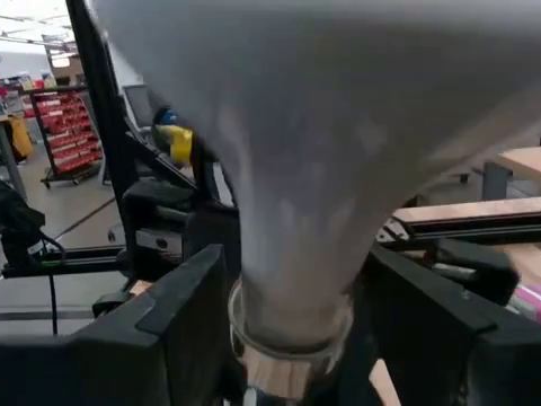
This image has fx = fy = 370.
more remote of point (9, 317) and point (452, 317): point (9, 317)
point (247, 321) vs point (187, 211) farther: point (187, 211)
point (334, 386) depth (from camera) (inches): 4.7
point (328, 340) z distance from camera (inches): 4.1
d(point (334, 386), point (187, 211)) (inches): 3.9
